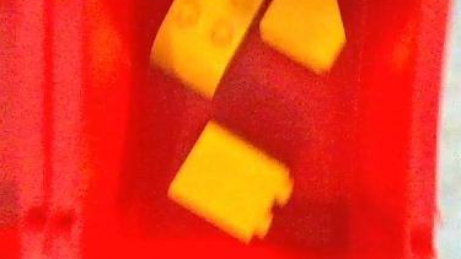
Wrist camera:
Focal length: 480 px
- Compared to the yellow lego near column 228, row 181, is the yellow brick near column 301, row 25 down or up on screen?
- Up.
- For the yellow brick near column 301, row 25 to end up at the yellow lego near column 228, row 181, does it shift right or left?
- Left.
- is the yellow lego near column 228, row 181 too wide for a gripper opening of 8 cm? Reply YES or NO.
- NO.
